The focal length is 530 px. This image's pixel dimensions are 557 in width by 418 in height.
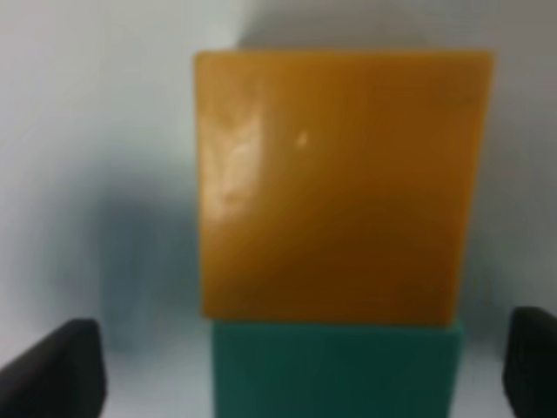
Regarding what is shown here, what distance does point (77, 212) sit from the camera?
124 millimetres

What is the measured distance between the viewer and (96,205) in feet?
0.405

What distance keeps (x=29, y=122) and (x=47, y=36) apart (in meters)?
0.019

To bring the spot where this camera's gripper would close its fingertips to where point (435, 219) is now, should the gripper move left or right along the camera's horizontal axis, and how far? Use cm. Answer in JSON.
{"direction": "right", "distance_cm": 2.6}

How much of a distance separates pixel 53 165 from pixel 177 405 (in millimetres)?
68

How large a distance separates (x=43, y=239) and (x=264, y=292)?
5.8 cm

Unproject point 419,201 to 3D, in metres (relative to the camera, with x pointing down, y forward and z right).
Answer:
(-0.001, 0.097, 0.025)

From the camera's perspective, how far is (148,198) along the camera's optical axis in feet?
0.402

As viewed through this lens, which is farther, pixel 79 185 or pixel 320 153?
pixel 79 185

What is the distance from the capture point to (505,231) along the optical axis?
12.0cm

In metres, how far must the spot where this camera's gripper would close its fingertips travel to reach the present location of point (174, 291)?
0.032

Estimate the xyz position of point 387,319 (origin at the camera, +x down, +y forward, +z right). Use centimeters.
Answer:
(2.1, 10.4, 2.1)

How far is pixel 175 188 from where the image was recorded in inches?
4.80

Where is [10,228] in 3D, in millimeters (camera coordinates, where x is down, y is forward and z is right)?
(4, 126, -63)

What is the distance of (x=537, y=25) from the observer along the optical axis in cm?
10.8

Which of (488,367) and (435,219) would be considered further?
(488,367)

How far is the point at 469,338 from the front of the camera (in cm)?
12.8

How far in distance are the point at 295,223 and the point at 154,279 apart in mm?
47

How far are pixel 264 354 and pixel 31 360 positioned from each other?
0.141 feet

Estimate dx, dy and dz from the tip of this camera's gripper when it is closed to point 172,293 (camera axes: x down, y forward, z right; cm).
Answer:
(-0.9, 1.0, -2.9)

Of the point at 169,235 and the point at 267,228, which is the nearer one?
the point at 267,228

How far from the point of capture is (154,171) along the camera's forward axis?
0.121m

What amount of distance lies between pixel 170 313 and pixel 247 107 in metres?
0.062

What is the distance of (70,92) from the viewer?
0.117 meters
